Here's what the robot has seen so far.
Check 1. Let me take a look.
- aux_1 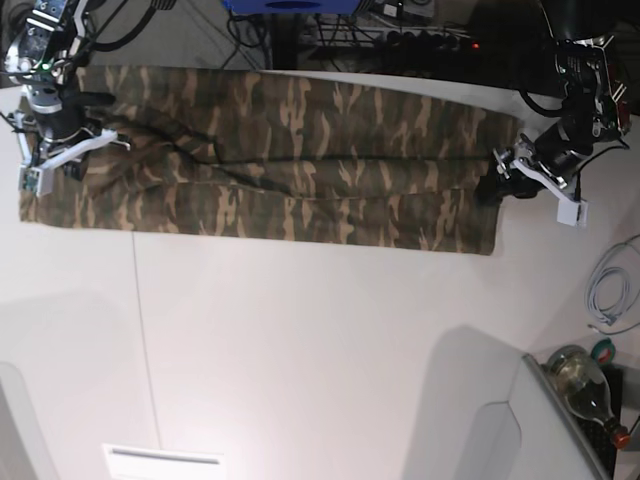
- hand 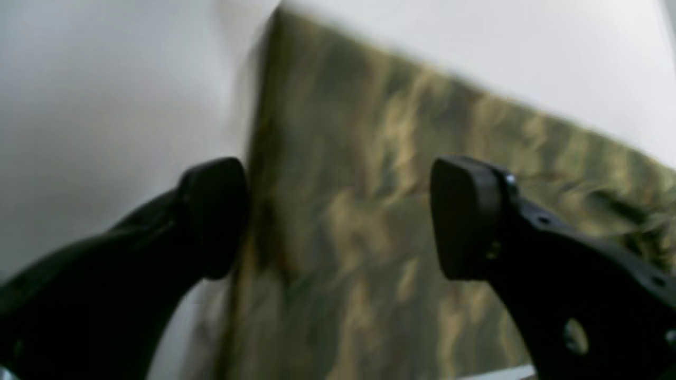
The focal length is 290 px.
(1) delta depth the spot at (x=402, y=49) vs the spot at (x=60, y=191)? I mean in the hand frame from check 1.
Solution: Approx. 77 mm.
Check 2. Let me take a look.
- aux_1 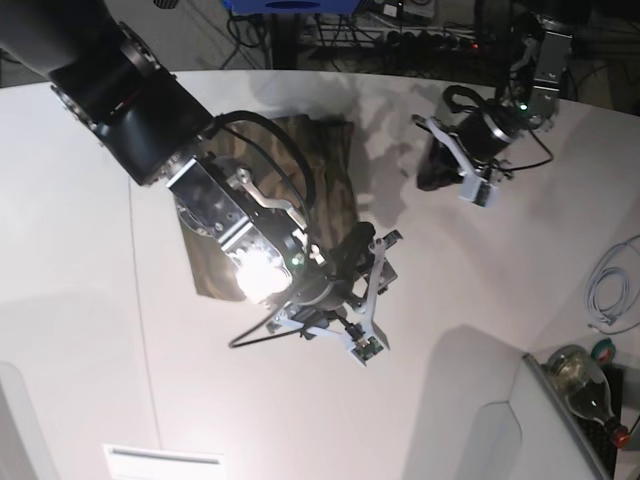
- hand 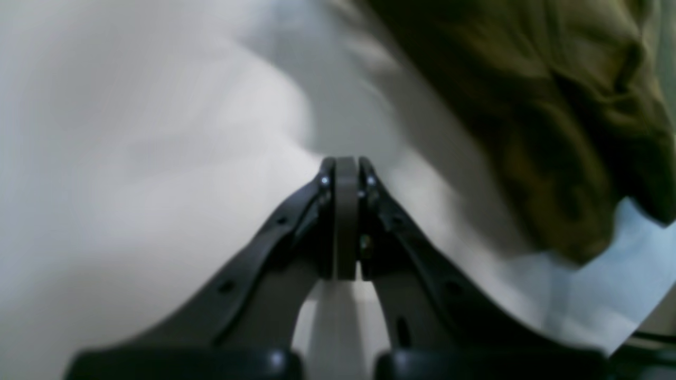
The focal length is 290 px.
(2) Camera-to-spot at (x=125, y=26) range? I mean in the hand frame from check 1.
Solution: Approx. 124 mm.
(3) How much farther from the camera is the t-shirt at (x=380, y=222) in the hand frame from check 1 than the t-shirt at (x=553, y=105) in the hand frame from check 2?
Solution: 41 mm.
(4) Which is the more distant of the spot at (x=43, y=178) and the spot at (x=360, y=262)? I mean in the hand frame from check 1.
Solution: The spot at (x=360, y=262).
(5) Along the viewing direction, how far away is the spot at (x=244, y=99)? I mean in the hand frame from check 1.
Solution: Approx. 143 mm.
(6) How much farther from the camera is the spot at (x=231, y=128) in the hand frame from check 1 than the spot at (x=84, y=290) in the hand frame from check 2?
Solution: 37 mm.
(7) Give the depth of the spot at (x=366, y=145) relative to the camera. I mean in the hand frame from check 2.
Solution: Approx. 135 mm.
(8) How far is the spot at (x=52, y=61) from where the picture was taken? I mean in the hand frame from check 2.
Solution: Approx. 109 mm.
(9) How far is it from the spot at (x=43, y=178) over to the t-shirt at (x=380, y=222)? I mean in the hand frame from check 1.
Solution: Approx. 153 mm.
